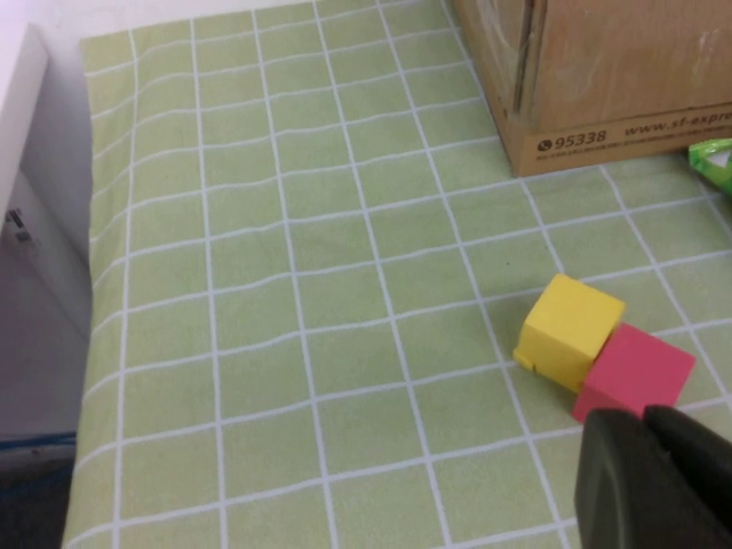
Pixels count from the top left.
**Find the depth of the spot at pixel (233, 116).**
486 millimetres.

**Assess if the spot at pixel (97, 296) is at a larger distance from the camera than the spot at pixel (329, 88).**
No.

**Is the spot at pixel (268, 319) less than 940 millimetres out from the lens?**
Yes.

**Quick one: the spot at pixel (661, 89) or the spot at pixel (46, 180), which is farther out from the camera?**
The spot at pixel (46, 180).

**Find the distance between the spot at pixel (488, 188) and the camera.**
427 millimetres.

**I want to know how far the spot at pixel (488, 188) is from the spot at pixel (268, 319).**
160 millimetres.

